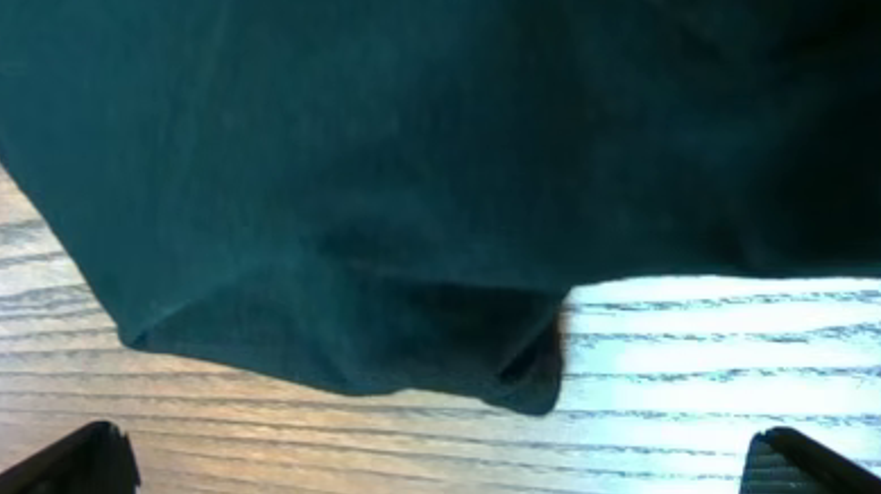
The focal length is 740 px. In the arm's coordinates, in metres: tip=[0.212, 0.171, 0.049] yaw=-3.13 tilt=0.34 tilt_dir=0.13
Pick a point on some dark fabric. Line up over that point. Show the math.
Dark fabric: at (456, 53)
Where the gripper would land: (515, 294)
Gap right in the image ≈ -0.012 m
Gap up in the image ≈ 0.041 m
Image right, in the arm's axes = (cos(yaw), sin(yaw)) = (cos(-3.13), sin(-3.13)) = (-1.000, -0.012)
Image up, in the arm's axes = (-sin(yaw), cos(yaw)) = (0.012, -1.000)
Move = gap right × image right + gap up × image up = -0.012 × (-1.000, -0.012) + 0.041 × (0.012, -1.000) = (0.012, -0.041) m
Target = tip + move = (0.212, 0.171) + (0.012, -0.041) = (0.224, 0.130) m
Distance to move = √(0.012² + (-0.041)²) = 0.043 m
Already lined up (within 0.02 m)? 0.043 ≥ 0.02, so no
